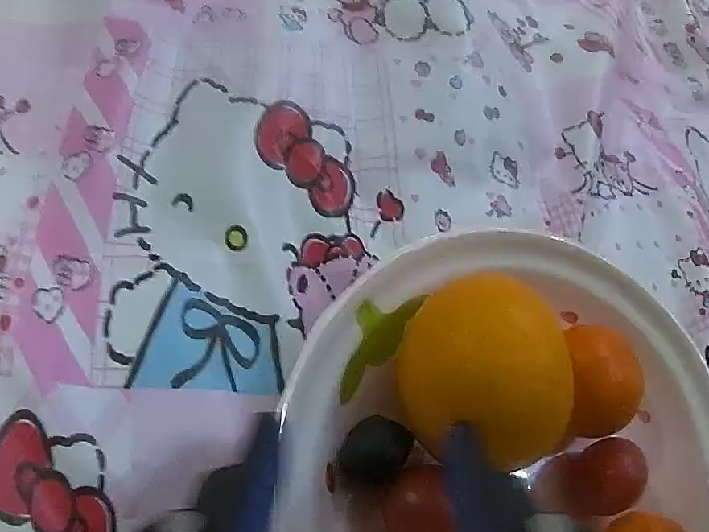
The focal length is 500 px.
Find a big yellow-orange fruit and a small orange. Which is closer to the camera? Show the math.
Big yellow-orange fruit: at (482, 357), depth ≈ 13.0 cm
Small orange: at (603, 360), depth ≈ 16.6 cm
Compare the depths: 13.0 < 16.6
Closer to the camera: big yellow-orange fruit
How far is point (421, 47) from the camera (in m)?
0.231
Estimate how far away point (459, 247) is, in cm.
18.0
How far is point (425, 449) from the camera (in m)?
0.148
